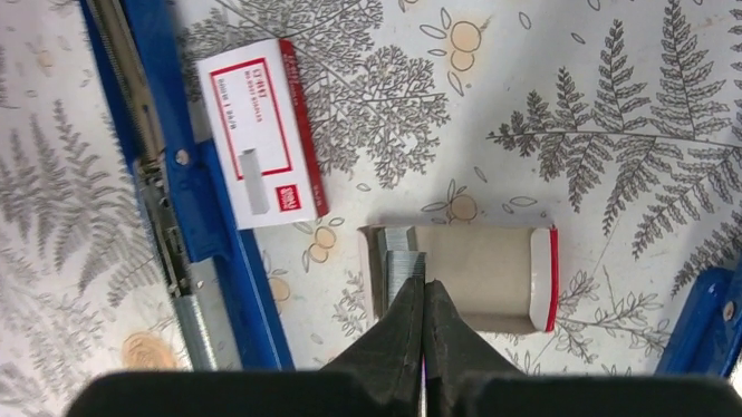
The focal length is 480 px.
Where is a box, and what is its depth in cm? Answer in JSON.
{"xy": [253, 96], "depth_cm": 18.2}
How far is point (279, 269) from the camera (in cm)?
21.2
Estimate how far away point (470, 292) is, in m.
0.18
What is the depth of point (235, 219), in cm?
20.0
